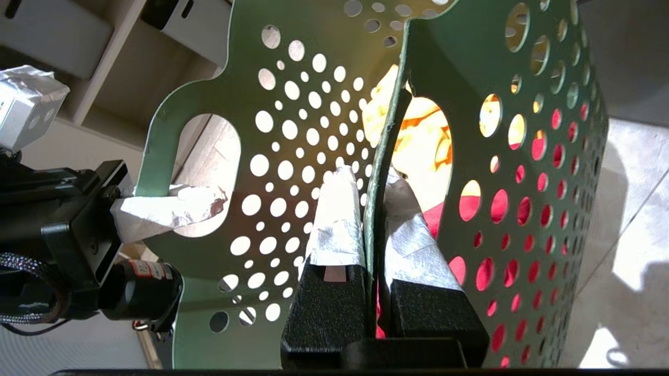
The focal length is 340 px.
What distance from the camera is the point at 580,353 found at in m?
0.571
